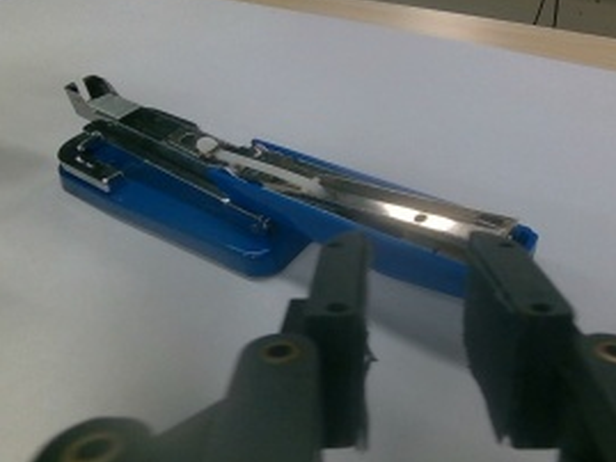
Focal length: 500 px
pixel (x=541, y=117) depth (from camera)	23.7cm
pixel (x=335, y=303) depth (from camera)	7.8cm
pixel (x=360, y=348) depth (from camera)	7.6cm
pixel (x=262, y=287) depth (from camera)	18.1cm
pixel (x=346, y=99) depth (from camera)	27.6cm
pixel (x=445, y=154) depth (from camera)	22.6cm
